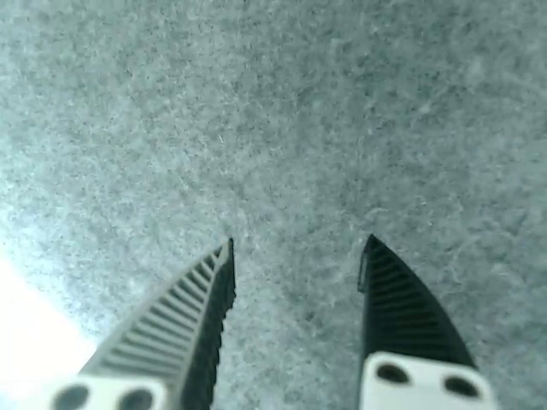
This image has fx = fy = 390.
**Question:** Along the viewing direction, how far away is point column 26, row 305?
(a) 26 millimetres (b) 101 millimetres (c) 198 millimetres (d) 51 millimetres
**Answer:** c

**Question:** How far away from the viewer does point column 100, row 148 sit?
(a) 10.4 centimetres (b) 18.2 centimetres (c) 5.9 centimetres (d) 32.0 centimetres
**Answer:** b

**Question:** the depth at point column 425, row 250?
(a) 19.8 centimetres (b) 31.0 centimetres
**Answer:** a

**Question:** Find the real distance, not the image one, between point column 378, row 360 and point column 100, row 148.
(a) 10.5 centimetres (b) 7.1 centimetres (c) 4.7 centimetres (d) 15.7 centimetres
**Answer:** d

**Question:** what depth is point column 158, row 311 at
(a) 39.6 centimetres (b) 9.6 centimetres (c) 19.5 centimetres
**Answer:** b

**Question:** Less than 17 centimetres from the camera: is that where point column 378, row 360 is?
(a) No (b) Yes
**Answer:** b

